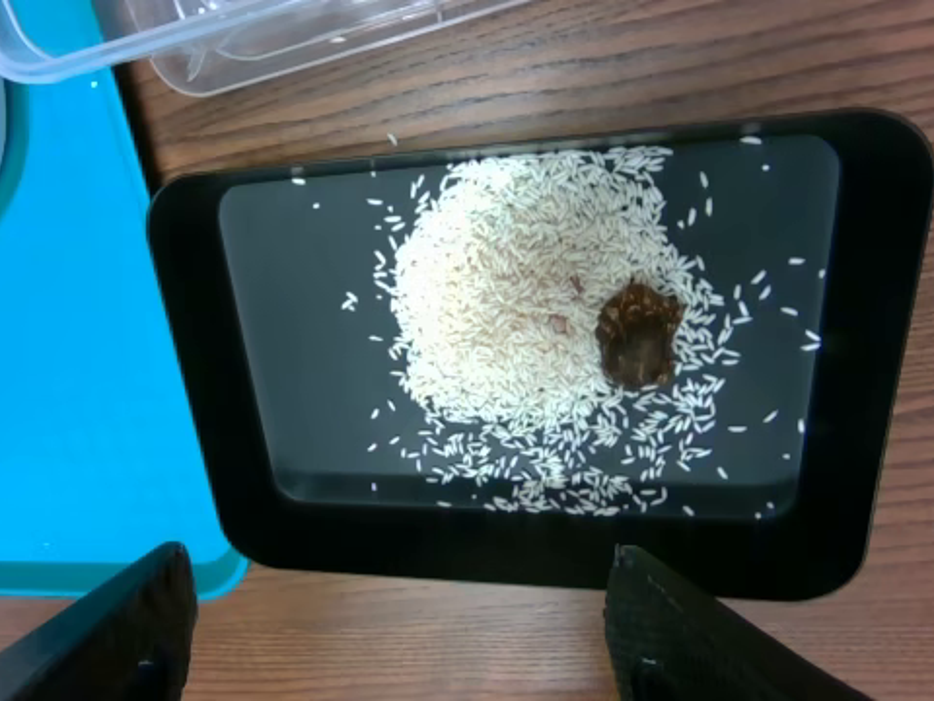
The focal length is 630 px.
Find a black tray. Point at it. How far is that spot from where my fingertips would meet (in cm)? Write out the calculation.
Where the fingertips would meet: pixel (396, 580), depth: about 9.5 cm
Black tray: pixel (327, 505), depth: about 33.0 cm
Ahead = object depth - fingertip depth = 33.0 - 9.5 = 23.5 cm
Right of the fingertips: about -3.6 cm
Down from the fingertips: about 4.7 cm
Distance = sqrt(ahead^2 + right^2 + down^2) = sqrt(23.5^2 + (-3.6)^2 + 4.7^2) = 24.2 cm
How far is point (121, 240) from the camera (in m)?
0.30
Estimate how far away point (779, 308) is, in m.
0.24
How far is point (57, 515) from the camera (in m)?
0.38
